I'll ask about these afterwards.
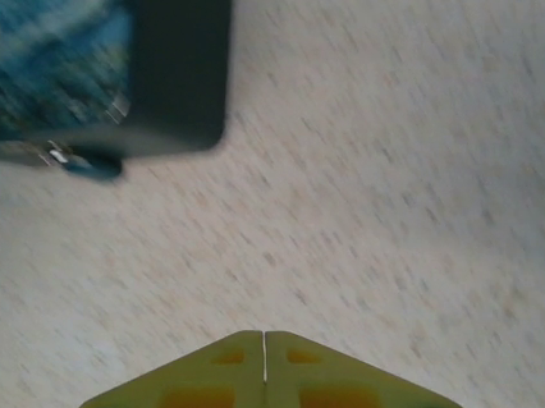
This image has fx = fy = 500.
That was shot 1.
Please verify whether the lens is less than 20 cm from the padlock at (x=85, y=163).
Nope.
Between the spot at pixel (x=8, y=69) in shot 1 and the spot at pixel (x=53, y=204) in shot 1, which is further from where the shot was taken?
The spot at pixel (x=53, y=204) in shot 1.
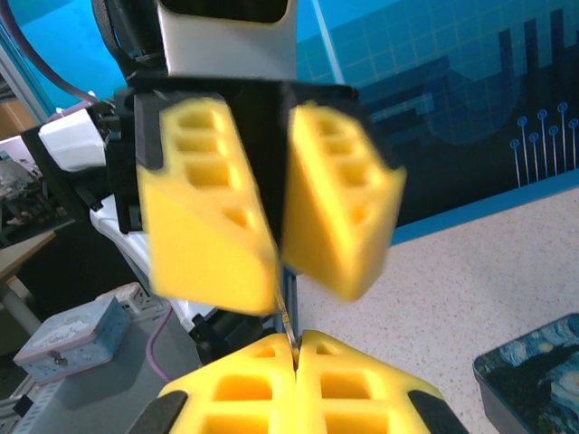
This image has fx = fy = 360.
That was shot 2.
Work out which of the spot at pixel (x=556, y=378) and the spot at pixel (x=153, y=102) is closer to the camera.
The spot at pixel (x=153, y=102).
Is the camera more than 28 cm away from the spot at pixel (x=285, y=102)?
Nope.
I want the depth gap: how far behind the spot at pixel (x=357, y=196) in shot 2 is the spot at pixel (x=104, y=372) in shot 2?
About 58.6 cm.
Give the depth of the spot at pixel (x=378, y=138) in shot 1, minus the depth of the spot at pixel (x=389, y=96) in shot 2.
-44.0 cm.
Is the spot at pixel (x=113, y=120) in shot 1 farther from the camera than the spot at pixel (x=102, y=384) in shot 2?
Nope.
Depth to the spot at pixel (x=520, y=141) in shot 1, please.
About 19.3 cm.
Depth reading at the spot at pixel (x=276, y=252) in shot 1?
About 24.0 cm.
